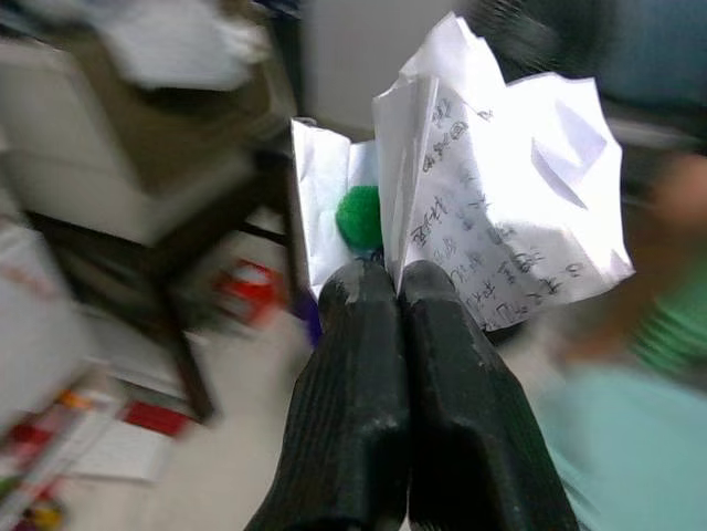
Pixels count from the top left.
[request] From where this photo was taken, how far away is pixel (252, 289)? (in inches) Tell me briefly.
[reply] Along the camera's viewing axis, pixel (252, 289) is 43.8 in out.
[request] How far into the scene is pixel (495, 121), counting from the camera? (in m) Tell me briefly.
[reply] In camera coordinates, pixel (495, 121) has a depth of 0.116 m.
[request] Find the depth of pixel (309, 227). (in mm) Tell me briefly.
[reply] Pixel (309, 227) has a depth from the camera of 121 mm.
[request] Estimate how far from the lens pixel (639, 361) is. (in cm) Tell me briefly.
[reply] Measured from the camera, pixel (639, 361) is 102.1 cm away.
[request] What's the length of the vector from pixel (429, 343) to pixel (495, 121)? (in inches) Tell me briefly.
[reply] As the crow flies, pixel (429, 343) to pixel (495, 121) is 2.9 in.
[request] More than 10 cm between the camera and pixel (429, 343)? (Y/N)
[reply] N
